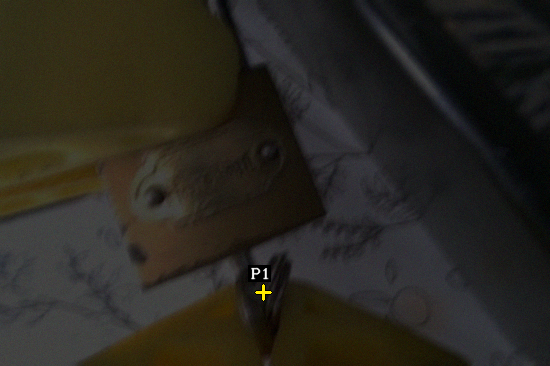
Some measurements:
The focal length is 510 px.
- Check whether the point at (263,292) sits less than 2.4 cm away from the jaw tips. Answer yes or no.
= Yes.
